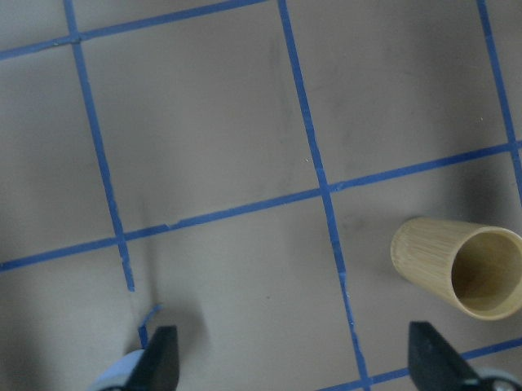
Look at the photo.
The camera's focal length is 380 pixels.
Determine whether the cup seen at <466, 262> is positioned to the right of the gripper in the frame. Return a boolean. True
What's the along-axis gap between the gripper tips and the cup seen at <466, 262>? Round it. About 26 centimetres
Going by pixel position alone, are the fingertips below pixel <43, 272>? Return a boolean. True
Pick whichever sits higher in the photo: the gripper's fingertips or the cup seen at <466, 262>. The cup seen at <466, 262>
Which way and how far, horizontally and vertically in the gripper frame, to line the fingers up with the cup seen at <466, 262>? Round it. 21 centimetres to the right; 4 centimetres down
